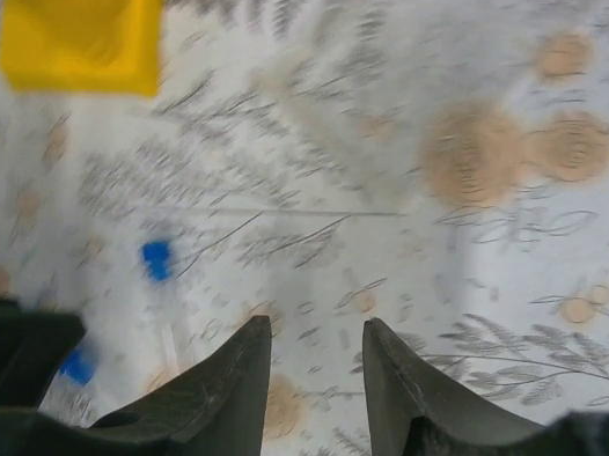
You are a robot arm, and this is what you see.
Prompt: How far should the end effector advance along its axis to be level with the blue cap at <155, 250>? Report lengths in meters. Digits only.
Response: 0.070

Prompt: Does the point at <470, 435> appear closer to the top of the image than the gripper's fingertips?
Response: No.

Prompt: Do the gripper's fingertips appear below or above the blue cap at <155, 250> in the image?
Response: Below.

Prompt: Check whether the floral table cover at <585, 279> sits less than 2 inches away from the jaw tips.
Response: No.

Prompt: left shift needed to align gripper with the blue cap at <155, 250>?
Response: Yes.

